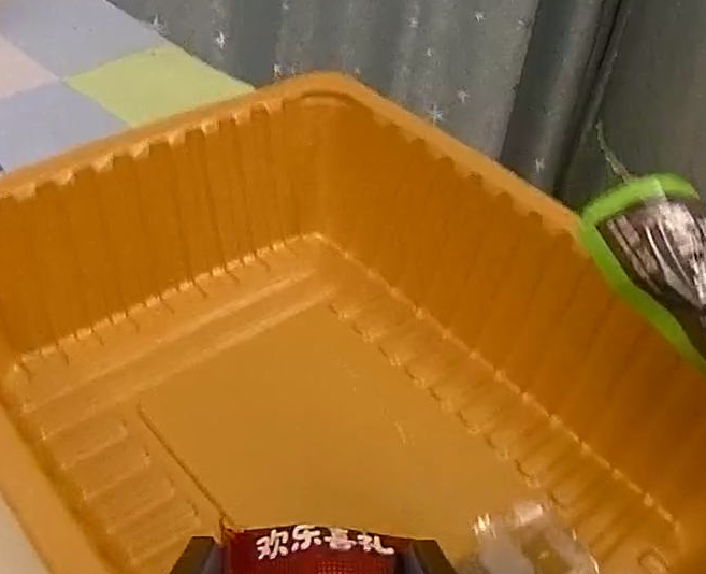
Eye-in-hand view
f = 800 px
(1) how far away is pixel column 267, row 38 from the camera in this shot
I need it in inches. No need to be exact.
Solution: 40 inches
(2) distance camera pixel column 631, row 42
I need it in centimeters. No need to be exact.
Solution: 121 centimeters
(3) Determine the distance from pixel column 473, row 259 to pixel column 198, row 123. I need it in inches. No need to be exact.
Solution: 5 inches
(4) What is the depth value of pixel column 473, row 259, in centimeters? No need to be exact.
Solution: 31 centimeters
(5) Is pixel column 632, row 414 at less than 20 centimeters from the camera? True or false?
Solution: false
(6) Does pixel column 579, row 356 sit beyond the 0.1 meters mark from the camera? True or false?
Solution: true
